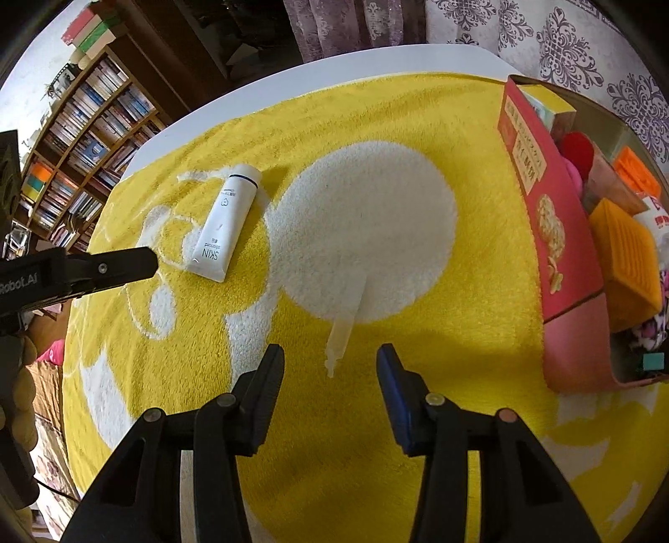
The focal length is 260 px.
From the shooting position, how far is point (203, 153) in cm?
27.2

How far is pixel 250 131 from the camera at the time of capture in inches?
10.14

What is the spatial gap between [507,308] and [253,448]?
5.64 inches

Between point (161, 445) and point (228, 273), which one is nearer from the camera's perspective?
point (161, 445)

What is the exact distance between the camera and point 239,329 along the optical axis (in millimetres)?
165

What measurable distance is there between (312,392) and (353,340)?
3.8 centimetres

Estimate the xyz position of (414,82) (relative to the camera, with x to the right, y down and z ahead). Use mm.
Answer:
(100, -238, 218)

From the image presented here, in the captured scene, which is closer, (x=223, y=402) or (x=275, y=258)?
(x=223, y=402)

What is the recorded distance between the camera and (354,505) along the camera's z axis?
0.104 m

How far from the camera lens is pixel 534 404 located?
0.098 meters

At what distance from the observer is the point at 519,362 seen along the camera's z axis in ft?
0.359

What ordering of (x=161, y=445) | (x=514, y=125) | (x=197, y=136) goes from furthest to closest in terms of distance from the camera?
(x=197, y=136)
(x=514, y=125)
(x=161, y=445)

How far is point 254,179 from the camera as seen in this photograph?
19.6 cm

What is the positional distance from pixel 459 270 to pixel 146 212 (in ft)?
1.152

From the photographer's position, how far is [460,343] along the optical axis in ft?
0.409

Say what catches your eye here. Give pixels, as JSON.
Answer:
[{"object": "red box", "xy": [556, 259]}]

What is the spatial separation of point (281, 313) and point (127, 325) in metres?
0.185

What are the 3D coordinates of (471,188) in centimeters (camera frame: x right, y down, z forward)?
(10.3, -7.1, 15.7)
